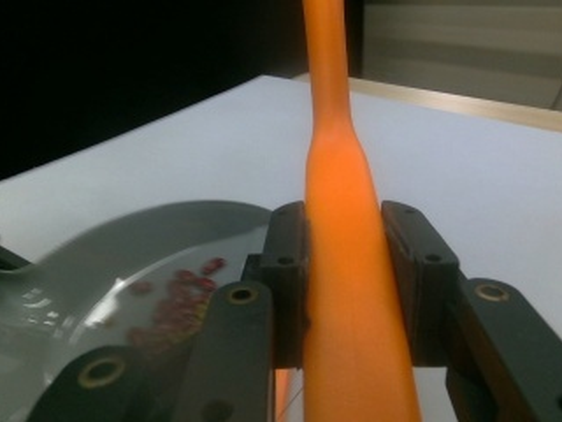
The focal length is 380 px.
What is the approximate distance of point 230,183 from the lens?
1.116ft

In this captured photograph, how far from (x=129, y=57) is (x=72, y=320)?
2.598ft

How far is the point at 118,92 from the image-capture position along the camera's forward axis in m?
0.883

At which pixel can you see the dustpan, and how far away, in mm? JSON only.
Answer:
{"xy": [69, 291], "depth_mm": 234}

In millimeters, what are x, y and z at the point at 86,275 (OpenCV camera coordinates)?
(-118, 39, 242)

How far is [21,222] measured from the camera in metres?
0.344

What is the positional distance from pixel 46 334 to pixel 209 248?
0.102 m

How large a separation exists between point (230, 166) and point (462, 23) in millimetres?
1260

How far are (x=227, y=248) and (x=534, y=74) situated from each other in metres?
1.342

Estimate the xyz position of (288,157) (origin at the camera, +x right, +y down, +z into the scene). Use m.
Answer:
(0.008, -0.051, 0.365)

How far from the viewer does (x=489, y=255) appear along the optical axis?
223mm

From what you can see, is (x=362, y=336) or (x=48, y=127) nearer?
(x=362, y=336)

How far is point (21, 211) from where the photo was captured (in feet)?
1.179

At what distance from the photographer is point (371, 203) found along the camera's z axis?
0.361 feet

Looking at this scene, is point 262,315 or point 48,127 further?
point 48,127

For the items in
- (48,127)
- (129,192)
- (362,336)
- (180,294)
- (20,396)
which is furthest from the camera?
(48,127)

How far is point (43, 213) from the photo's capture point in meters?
0.351

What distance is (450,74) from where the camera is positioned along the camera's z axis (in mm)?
1363
